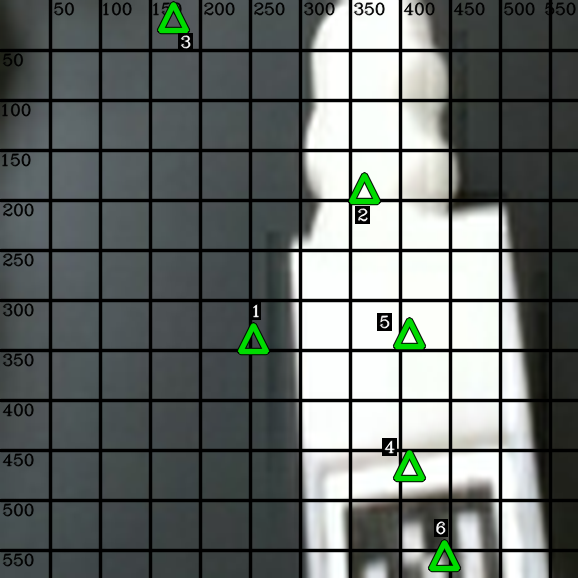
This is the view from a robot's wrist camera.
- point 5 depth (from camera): 10.7 centimetres
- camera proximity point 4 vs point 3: Point 4
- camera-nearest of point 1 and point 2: Point 2
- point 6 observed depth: 10.2 centimetres
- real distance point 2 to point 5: 1.5 centimetres
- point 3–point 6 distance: 8.3 centimetres
